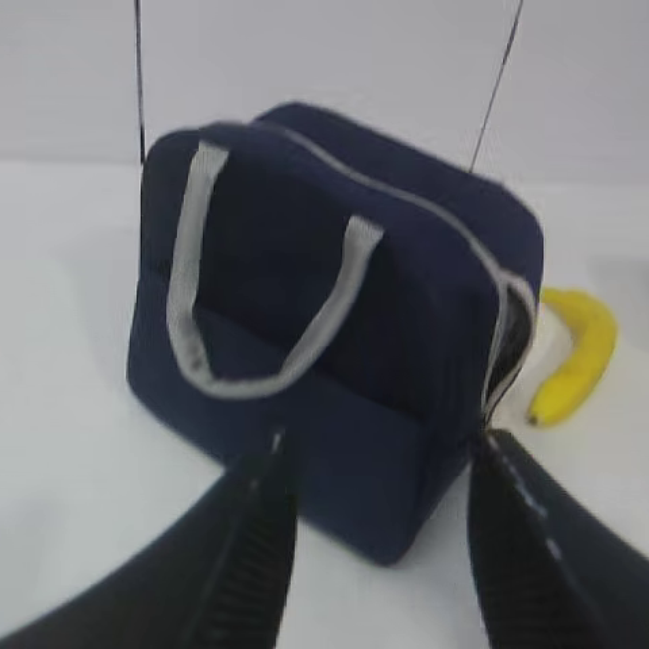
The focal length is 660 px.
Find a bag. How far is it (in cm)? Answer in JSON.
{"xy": [340, 284], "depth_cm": 31.4}
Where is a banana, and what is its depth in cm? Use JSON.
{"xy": [586, 317], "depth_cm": 59.0}
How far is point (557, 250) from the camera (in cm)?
72.4
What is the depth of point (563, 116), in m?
0.816
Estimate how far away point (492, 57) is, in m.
0.734
